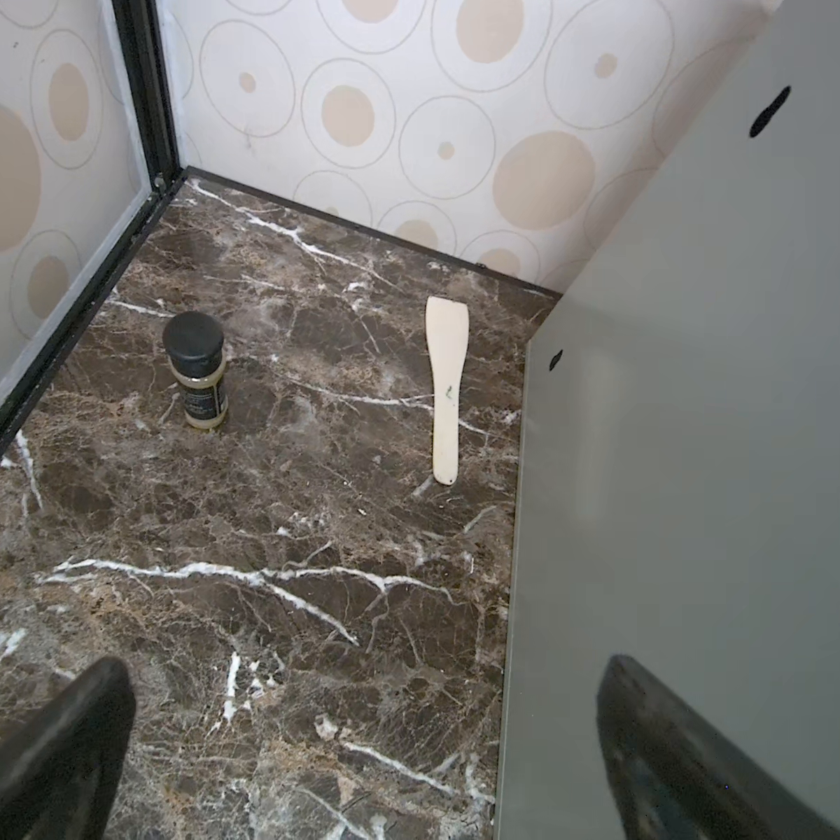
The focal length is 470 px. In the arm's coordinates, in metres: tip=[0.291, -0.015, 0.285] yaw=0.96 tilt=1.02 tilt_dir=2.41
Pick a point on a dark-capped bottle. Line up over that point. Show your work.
Dark-capped bottle: at (197, 379)
Where the gripper would land: (277, 717)
Gap right in the picture ~ -0.079 m
Gap up in the picture ~ 0.201 m
Picture right, in the arm's axes = (cos(yaw), sin(yaw)) = (cos(0.96), sin(0.96)) = (0.574, 0.819)
Picture up, in the arm's axes = (-sin(yaw), cos(yaw)) = (-0.819, 0.574)
Move = gap right * picture right + gap up * picture up = -0.079 * (0.574, 0.819) + 0.201 * (-0.819, 0.574) = (-0.210, 0.051) m
Goal = tip + move = (0.291, -0.015) + (-0.210, 0.051) = (0.081, 0.036) m
Distance to move = sqrt((-0.210)**2 + 0.051**2) = 0.216 m
Lined up to begin with (within 0.02 m)? 0.216 >= 0.02, so no
